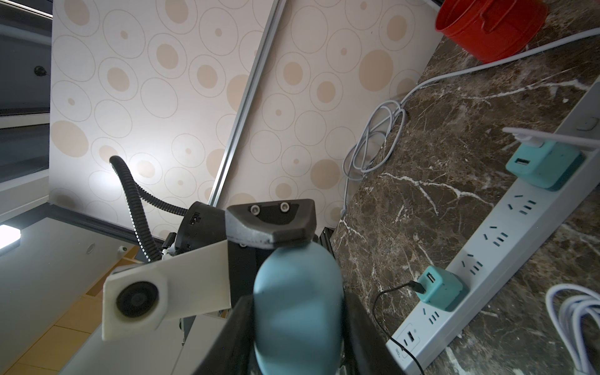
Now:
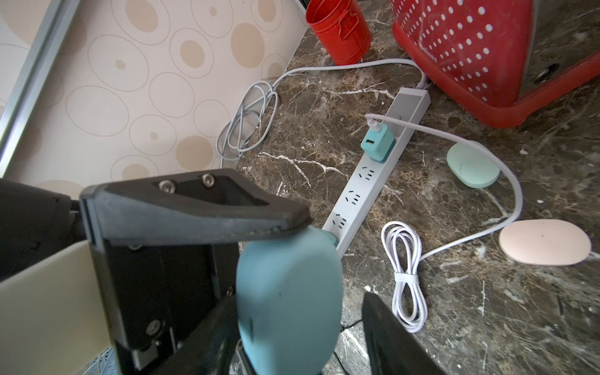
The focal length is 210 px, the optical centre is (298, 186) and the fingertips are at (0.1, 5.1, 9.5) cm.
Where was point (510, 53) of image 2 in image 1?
out of view
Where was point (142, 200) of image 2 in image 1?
[234, 215]
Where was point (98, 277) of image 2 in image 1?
[228, 261]
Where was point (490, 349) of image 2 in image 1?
out of view
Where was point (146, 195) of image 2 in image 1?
[236, 213]
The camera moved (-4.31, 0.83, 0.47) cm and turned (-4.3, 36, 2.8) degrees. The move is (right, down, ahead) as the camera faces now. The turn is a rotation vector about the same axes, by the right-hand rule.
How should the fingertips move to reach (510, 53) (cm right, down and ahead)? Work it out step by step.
In image 1: out of view, so can't triangulate
Depth by eye ≈ 18.7 cm
Right of the camera ≈ 18.9 cm
Down from the camera ≈ -11.1 cm
From the fingertips = (right, down, depth) − fingertips = (18.9, -11.1, 18.7) − (0.1, 5.1, 9.5) = (18.8, -16.2, 9.2) cm
Would closing now pinch that exact spot? no
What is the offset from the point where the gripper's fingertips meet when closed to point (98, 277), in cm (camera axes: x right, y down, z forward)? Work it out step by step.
In image 1: (228, 261)
Lens distortion: small
Corrected for the turn = (228, 261) rotated by (4.3, -36, -2.8) degrees = (20, 292)
Disparity in x = 20 − 98 = -78 px
Pixels from centre = 20 − 298 = -278 px
Depth = (focal length × move right − pixels from centre × move ahead) / disparity = (210 × (-4.31) − (-278) × 0.47) / (-78) = (-905.1 − (-130.66)) / (-78) = -774.44 / (-78) = 9.9 cm
Right of the camera ≈ -9.5 cm
Down from the camera ≈ 4.1 cm
From the fingertips = (right, down, depth) − fingertips = (-9.5, 4.1, 9.9) − (0.1, 5.1, 9.5) = (-9.6, -1.0, 0.4) cm
Would closing now pinch that exact spot? no
